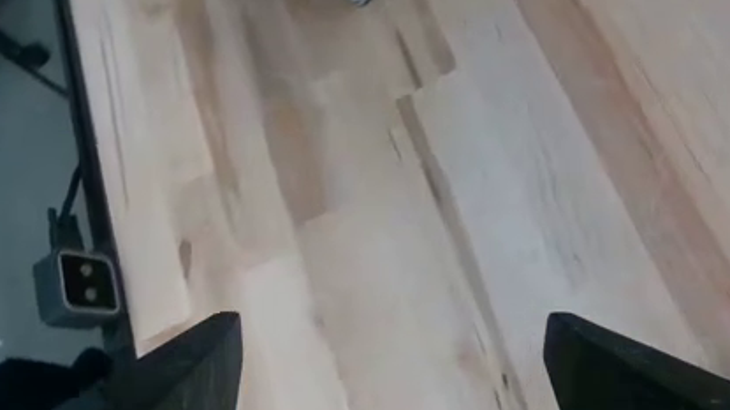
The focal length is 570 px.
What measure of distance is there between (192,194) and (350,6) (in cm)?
16.8

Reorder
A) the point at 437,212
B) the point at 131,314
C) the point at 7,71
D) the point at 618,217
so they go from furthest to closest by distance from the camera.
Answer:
the point at 7,71
the point at 131,314
the point at 437,212
the point at 618,217

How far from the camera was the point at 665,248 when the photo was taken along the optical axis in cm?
28.1

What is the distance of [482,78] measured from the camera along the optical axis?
1.110 ft

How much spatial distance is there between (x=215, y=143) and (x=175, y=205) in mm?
53

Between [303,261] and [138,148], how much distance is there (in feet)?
0.565

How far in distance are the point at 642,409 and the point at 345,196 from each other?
0.282 meters

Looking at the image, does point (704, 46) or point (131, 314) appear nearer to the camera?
point (704, 46)

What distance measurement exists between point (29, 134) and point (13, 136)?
0.070 m

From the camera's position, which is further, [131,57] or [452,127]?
[131,57]

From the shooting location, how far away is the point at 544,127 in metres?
0.318

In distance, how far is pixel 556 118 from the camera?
1.040 ft

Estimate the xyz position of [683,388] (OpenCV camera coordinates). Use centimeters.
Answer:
(4.1, 2.4, 7.3)

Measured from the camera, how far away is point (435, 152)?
0.338 m

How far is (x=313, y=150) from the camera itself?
1.212 feet

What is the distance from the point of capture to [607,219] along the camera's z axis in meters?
0.294

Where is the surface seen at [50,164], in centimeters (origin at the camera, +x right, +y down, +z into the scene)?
(-86.4, -11.1, 152.9)

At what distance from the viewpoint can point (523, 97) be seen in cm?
32.6

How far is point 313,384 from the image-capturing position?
0.330 m

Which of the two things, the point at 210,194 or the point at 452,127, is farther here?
the point at 210,194

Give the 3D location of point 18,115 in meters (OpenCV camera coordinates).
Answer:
(-1.014, -0.262, 1.632)

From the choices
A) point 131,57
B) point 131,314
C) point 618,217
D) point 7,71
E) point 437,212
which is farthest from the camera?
point 7,71
